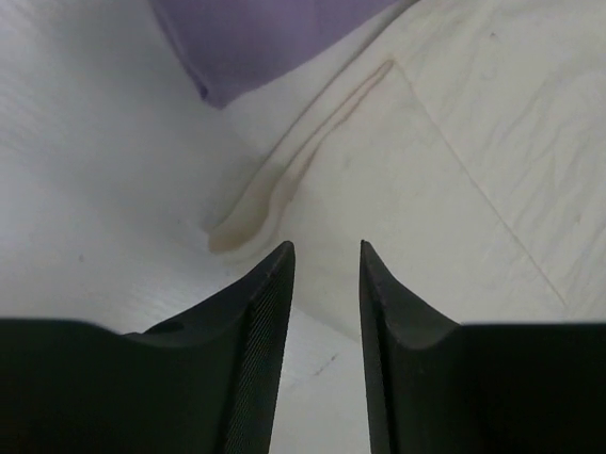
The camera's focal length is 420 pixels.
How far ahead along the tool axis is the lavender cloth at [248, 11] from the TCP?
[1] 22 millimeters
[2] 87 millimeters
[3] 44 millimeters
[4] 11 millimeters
2
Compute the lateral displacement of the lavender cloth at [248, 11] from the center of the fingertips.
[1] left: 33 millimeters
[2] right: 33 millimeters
1
